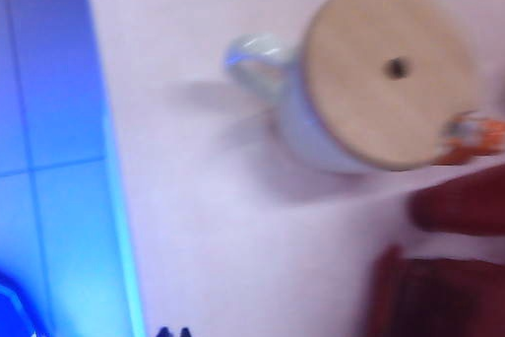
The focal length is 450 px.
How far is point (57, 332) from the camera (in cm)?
95.8
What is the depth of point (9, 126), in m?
1.025
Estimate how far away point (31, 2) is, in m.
1.090
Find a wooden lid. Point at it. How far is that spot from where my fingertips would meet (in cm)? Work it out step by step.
Where the fingertips would meet: at (173, 332), depth ≈ 9.6 cm
Wooden lid: at (390, 68), depth ≈ 23.6 cm
Ahead = object depth − fingertip depth = 23.6 − 9.6 = 14.0 cm
Right of the fingertips ≈ 10.1 cm
Down from the fingertips ≈ -8.4 cm
Distance = √(ahead² + right² + down²) = √(14.0² + 10.1² + (-8.4)²) = 19.2 cm
